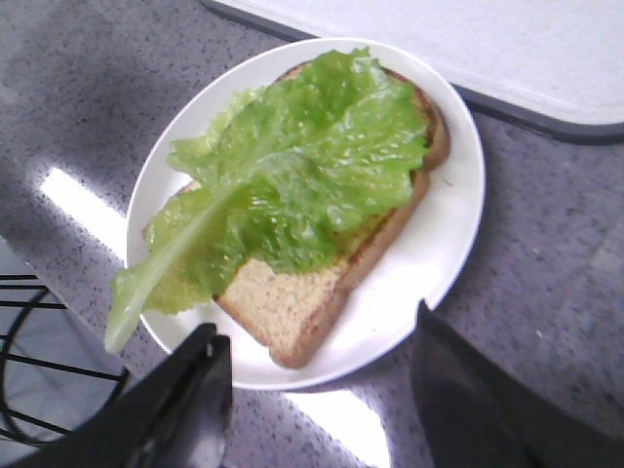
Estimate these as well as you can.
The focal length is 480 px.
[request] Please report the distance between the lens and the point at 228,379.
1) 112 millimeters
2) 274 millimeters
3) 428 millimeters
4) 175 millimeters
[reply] 1
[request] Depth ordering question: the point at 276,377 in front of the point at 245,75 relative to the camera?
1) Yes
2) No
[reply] 1
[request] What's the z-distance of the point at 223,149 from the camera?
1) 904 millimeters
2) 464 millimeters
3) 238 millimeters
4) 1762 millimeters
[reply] 3
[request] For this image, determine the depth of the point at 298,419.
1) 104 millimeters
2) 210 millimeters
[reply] 2
